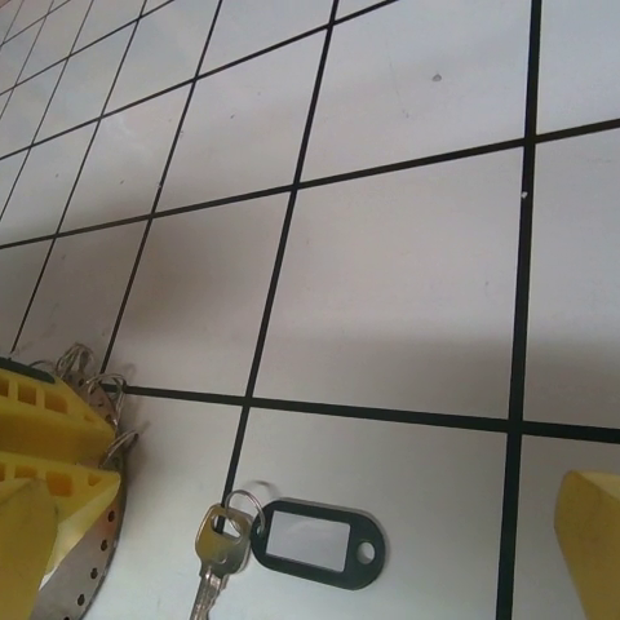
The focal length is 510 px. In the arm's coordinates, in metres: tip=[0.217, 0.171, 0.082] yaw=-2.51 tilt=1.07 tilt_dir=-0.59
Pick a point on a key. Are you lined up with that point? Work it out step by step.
Key: pixel (221, 552)
Where the gripper would land, going straight down: (439, 535)
Offset right in the image ~ -0.080 m
Offset up in the image ~ -0.001 m
Image right, in the arm's axes = (cos(yaw), sin(yaw)) = (cos(-2.51), sin(-2.51)) = (-0.807, -0.590)
Image up, in the arm's axes = (-sin(yaw), cos(yaw)) = (0.590, -0.807)
Move = offset right * image right + offset up * image up = -0.080 * (-0.807, -0.590) + (-0.001) * (0.590, -0.807) = (0.064, 0.048) m
New position = tip + move = (0.217, 0.171) + (0.064, 0.048) = (0.281, 0.219) m
Distance to move = sqrt(0.064**2 + 0.048**2) = 0.080 m
Lined up (within 0.02 m)? 0.080 >= 0.02, so no
